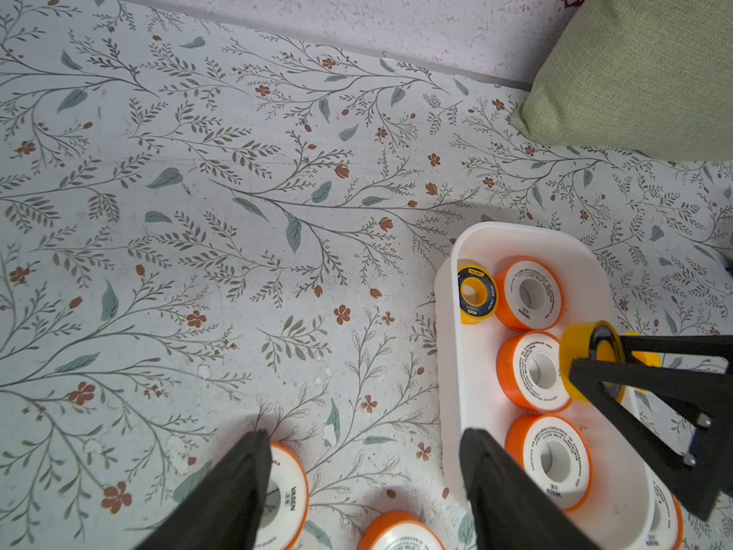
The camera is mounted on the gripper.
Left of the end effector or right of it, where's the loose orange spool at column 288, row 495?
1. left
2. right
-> 1.
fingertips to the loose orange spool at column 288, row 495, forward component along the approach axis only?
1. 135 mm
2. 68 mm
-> 2.
